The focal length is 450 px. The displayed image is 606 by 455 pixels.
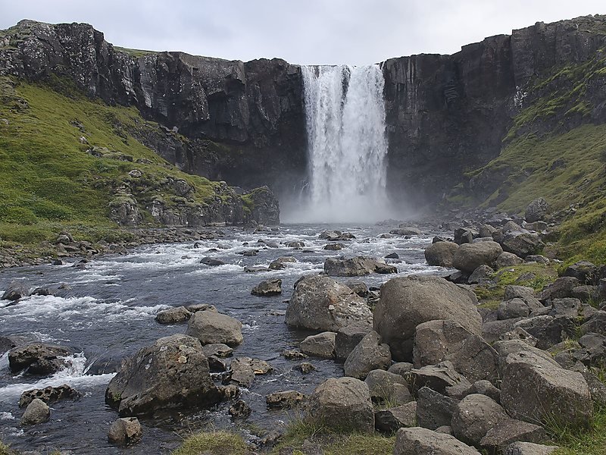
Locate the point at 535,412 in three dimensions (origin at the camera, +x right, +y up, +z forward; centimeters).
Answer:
(334, -266, 646)

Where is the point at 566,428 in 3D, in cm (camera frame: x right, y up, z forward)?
(356, -272, 608)

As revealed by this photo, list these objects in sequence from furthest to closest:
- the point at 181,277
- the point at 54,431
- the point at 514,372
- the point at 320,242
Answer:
the point at 320,242 → the point at 181,277 → the point at 54,431 → the point at 514,372

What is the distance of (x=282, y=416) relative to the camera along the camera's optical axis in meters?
10.3

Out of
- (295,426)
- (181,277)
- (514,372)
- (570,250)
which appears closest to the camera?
(514,372)

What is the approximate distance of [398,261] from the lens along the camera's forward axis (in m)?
33.5

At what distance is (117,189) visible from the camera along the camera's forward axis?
210 ft

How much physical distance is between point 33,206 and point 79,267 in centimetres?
2692

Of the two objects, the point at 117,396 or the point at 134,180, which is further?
the point at 134,180

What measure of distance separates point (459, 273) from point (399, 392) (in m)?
16.9

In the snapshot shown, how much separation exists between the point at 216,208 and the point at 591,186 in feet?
173

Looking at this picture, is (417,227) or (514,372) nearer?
(514,372)

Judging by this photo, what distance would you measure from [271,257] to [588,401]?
108 ft

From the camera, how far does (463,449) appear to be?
5887 millimetres

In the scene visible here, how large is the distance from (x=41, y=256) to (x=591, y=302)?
38858mm

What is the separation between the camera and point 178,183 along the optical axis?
71.6 metres

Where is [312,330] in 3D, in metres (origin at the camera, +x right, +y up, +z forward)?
(0.36, -3.91, 17.12)

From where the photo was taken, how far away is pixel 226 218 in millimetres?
77688

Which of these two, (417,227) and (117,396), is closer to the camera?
(117,396)

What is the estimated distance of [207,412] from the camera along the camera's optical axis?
10742 millimetres

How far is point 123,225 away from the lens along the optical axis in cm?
5831

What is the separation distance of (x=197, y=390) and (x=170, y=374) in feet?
2.45

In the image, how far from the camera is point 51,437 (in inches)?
385
